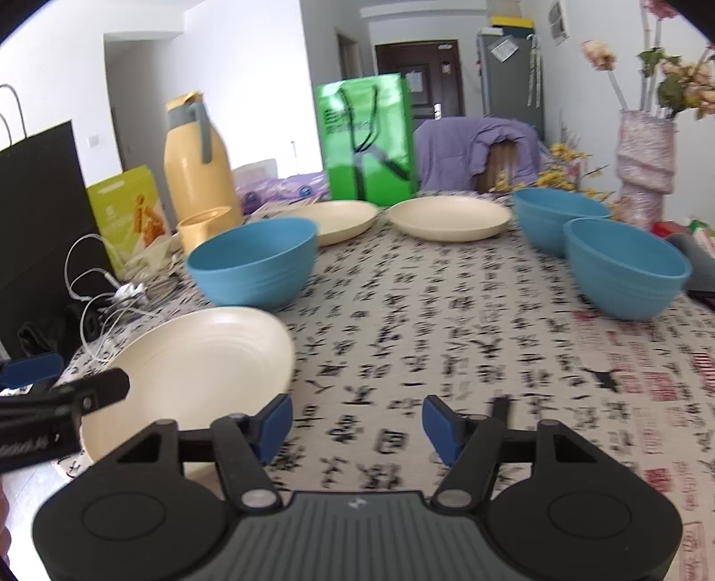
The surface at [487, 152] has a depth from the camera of 40.7 in.
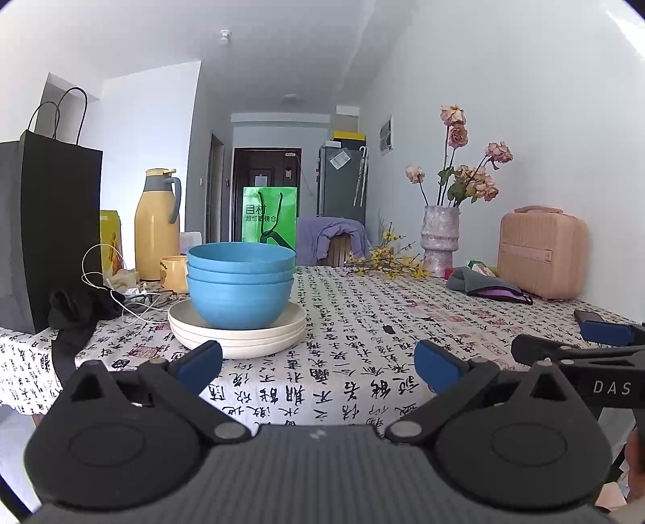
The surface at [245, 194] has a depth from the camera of 35.1 in.
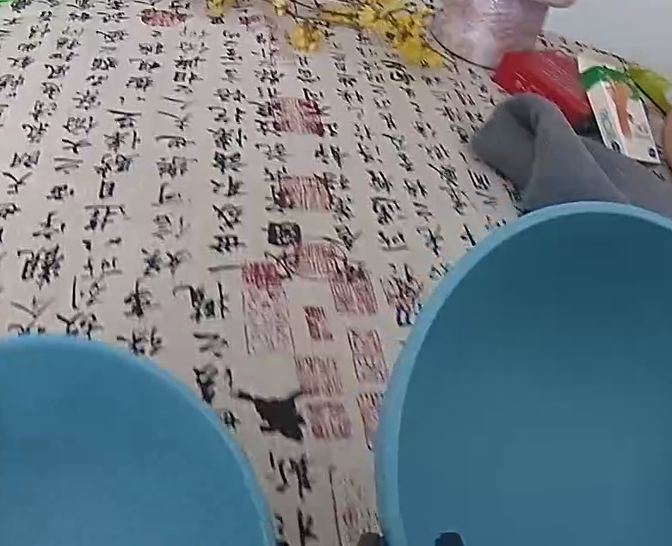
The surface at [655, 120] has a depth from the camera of 26.7 in.
